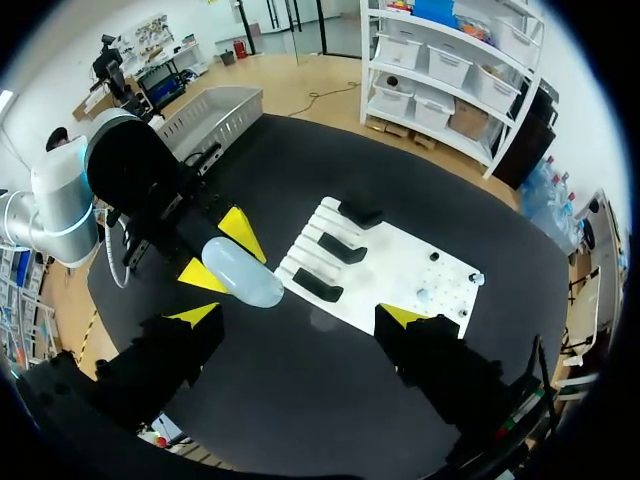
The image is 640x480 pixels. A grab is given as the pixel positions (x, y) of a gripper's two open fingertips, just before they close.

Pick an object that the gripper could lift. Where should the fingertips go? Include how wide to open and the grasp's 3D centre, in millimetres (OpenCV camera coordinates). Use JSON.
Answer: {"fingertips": [[314, 243], [366, 266]], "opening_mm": 80, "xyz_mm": [45, 30, 288]}

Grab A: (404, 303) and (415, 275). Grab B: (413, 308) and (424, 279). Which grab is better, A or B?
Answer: B

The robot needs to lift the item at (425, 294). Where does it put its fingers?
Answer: [[417, 305], [426, 285]]

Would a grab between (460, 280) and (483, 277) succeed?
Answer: Yes

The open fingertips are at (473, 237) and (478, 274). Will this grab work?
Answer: No

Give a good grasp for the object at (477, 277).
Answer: [[470, 261], [475, 301]]

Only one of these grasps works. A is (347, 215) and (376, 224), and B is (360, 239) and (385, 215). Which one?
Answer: B

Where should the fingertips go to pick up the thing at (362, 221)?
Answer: [[352, 232], [364, 207]]

